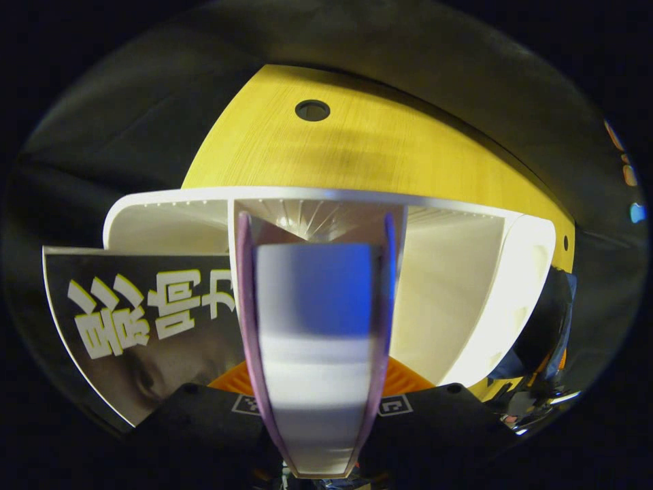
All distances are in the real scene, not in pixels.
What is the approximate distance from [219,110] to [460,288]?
1.926 ft

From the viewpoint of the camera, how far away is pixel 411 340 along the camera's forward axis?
22.2 centimetres

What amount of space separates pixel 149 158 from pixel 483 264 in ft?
2.073

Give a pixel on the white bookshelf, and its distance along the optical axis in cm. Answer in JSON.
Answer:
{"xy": [471, 285], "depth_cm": 14.2}

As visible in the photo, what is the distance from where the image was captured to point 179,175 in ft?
1.666

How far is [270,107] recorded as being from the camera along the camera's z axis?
295mm

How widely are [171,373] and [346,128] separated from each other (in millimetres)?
403

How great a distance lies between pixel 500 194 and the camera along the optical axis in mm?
340

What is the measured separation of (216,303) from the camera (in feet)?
0.513

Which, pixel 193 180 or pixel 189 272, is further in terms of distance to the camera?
pixel 193 180

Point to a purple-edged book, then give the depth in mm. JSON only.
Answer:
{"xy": [315, 354], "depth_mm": 56}

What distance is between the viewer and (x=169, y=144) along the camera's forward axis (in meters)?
0.366

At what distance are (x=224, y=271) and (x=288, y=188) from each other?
0.120 metres

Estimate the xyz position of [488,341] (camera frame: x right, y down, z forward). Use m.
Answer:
(0.159, 0.105, 0.147)

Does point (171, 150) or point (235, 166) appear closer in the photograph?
point (235, 166)

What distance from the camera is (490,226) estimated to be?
122mm

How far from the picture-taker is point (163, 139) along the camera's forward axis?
0.333m

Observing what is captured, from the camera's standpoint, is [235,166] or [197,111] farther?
[197,111]

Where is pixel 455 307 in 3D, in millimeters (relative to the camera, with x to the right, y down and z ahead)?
(112, 60, 158)
